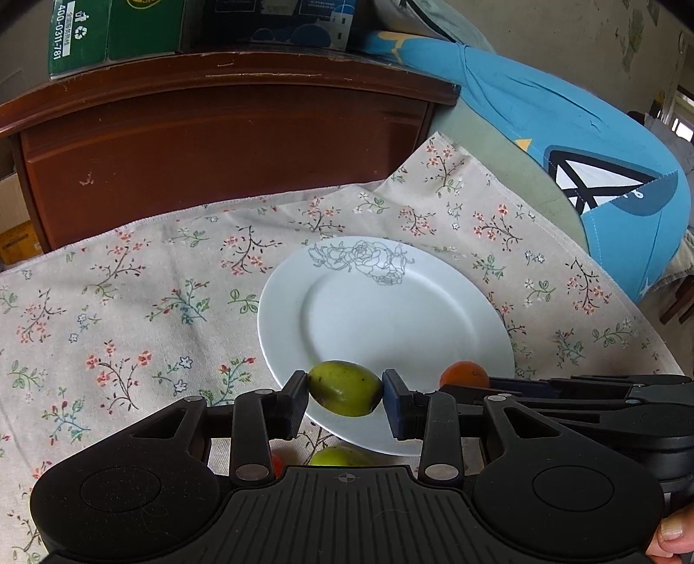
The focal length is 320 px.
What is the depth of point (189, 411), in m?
0.084
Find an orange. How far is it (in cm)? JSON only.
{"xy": [463, 372], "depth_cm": 18.3}
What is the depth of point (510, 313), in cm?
29.9
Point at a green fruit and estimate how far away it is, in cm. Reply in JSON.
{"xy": [345, 388], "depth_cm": 13.5}
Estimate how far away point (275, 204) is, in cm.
33.1
